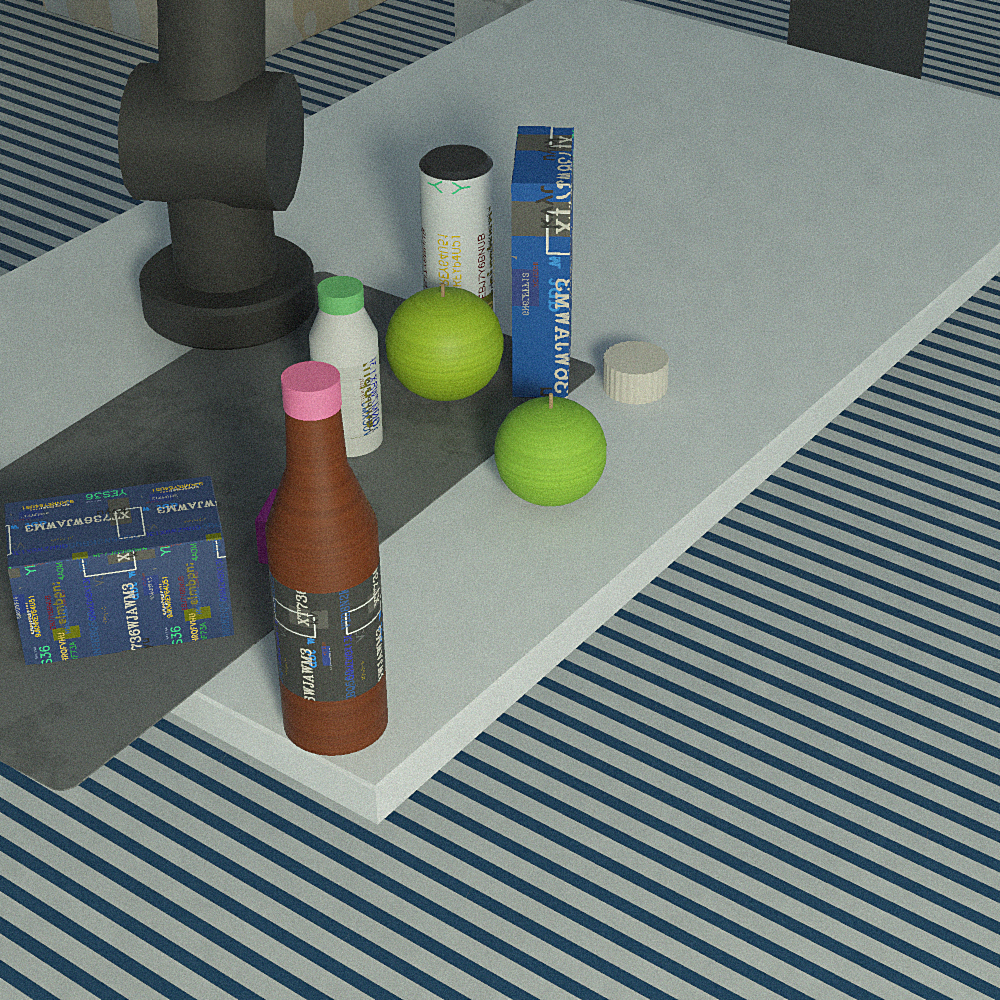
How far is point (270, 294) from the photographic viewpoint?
1499 mm

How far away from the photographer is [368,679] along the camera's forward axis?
1122 millimetres

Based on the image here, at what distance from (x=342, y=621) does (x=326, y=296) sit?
1.014 ft

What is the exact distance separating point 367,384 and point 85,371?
0.247m

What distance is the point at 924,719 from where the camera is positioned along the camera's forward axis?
2093mm

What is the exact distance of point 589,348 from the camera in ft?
4.927

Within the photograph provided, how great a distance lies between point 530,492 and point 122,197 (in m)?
1.920

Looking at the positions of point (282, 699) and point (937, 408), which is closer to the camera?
point (282, 699)

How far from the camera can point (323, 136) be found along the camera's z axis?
1.804 metres

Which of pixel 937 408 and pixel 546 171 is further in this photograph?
pixel 937 408

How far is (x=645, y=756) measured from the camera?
2051 millimetres

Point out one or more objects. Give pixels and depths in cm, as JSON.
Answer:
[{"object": "cap", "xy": [635, 372], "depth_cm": 142.7}]

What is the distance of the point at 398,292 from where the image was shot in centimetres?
157.3

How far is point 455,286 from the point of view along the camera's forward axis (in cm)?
148.8

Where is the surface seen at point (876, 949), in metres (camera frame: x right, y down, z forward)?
(0.340, 0.406, 1.838)

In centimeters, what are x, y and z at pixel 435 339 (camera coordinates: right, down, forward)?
(-4.4, -11.0, 139.2)

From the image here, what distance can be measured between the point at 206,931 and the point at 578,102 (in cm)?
83.0

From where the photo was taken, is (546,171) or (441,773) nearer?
(546,171)
